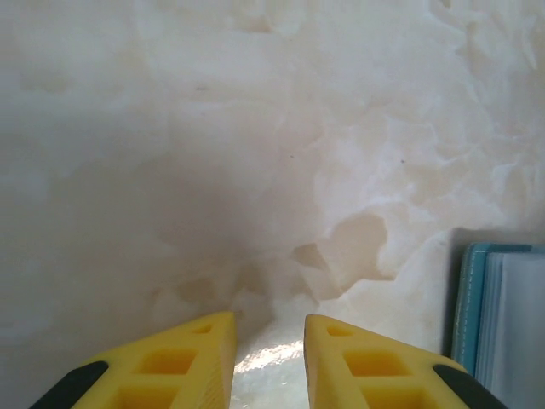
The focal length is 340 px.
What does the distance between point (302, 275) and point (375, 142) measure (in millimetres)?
53

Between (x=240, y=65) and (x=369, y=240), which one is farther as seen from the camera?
(x=369, y=240)

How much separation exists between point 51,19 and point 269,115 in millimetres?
56

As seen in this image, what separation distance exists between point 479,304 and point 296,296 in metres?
0.085

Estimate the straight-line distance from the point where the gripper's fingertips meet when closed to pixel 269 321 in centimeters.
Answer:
0.7

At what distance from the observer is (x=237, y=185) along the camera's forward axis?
9.5 cm

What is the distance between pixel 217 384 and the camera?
0.068 meters

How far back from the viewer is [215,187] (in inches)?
3.61

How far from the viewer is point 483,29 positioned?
5.70 inches

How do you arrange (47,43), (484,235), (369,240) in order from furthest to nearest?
(484,235), (369,240), (47,43)

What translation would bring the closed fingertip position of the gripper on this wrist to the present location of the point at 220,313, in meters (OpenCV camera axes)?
(-0.013, -0.006, -0.006)

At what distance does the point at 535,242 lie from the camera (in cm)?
17.2

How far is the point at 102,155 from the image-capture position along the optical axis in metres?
0.079

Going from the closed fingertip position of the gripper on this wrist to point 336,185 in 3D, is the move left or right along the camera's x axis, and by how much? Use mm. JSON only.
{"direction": "right", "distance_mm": 22}

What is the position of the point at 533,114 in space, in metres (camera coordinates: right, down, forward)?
(0.134, -0.047, 0.166)

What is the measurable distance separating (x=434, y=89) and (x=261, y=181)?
0.085 m

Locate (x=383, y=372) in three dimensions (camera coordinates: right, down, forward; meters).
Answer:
(0.025, 0.035, 0.070)

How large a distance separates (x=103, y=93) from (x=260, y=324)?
2.94 inches

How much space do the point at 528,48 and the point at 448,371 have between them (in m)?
0.175

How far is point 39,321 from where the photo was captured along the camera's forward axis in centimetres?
7.4

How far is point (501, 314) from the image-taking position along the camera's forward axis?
0.441 feet

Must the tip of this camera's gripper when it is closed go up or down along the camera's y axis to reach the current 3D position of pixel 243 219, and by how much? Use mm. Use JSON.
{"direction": "up", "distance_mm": 31}

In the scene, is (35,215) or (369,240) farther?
(369,240)

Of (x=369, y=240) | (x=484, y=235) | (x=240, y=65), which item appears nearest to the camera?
(x=240, y=65)

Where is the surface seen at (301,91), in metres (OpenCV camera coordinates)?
(0.011, -0.036, 0.103)

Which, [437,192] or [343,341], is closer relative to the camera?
[343,341]

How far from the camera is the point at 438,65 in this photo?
132 millimetres
